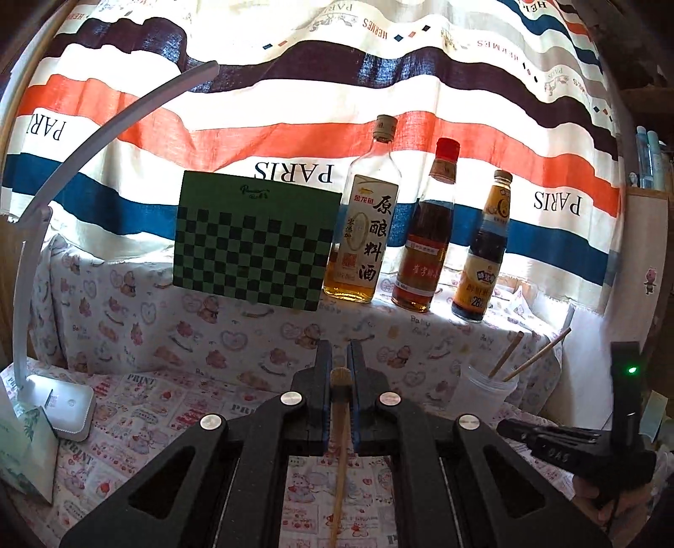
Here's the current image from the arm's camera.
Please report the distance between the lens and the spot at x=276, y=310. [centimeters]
30.1 centimeters
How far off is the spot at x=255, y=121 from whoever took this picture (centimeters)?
27.6 centimeters
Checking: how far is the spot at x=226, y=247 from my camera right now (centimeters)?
25.2 centimeters
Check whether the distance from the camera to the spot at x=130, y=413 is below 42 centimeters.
yes
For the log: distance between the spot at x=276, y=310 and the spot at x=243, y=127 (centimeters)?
24.0 centimeters
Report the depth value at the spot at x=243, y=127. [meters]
0.276 meters
